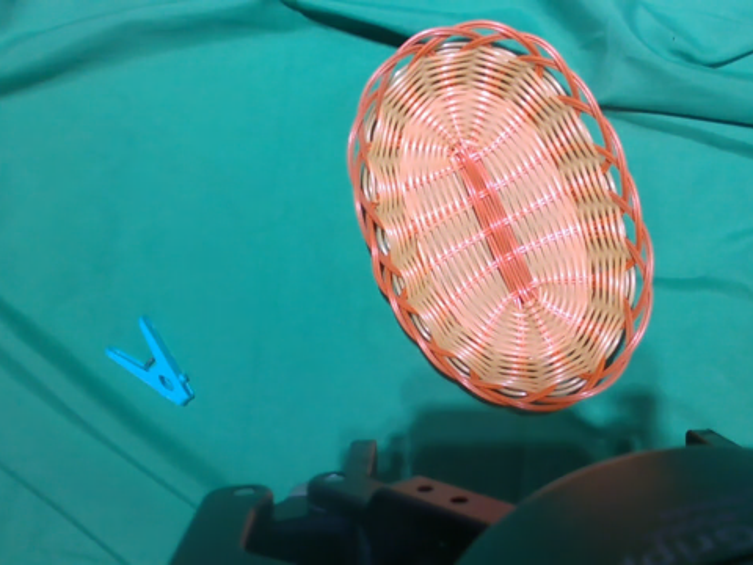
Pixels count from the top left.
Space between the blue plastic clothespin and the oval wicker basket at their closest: 0.13 meters
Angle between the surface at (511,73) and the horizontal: 39 degrees
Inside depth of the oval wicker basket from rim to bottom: 0.03 meters
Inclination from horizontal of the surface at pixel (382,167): 41 degrees
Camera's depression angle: 87 degrees
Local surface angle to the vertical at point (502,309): 82 degrees
